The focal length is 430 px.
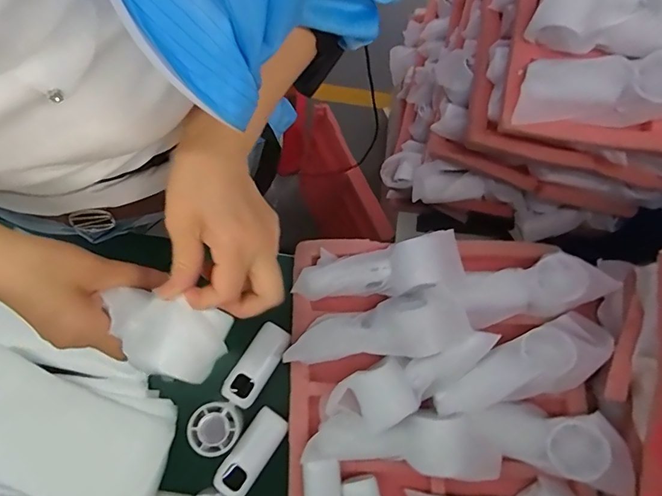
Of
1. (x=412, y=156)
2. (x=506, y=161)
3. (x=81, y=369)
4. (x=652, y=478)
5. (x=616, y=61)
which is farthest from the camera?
(x=412, y=156)

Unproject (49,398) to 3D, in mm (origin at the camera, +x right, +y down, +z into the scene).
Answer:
(-342, 183, 527)

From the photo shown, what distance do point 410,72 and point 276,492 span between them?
2.512 ft

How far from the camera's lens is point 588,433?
0.434 meters

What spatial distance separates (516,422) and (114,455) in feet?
1.516

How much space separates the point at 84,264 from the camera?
310mm

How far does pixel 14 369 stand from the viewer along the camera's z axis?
528mm

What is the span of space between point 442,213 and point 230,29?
70.0 centimetres

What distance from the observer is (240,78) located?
0.199m

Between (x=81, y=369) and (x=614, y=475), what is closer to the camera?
(x=614, y=475)

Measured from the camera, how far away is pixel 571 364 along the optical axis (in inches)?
17.86

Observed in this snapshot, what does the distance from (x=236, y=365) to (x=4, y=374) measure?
0.933ft

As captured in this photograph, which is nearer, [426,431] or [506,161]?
[426,431]

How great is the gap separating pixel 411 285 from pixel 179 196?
0.935ft

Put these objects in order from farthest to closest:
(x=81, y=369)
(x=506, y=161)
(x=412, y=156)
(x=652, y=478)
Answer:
(x=412, y=156) > (x=506, y=161) > (x=81, y=369) > (x=652, y=478)

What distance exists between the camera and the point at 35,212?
0.387 meters

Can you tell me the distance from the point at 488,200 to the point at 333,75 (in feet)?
2.962

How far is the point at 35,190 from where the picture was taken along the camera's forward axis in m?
0.340

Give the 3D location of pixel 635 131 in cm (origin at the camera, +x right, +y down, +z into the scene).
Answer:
(34.7, -13.3, 49.4)

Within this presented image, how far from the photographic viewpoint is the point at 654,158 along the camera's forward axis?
0.548 meters

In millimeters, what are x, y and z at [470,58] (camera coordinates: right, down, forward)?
(199, -269, 616)

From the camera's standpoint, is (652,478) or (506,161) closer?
(652,478)

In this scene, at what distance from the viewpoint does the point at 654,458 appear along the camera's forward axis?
0.406 m
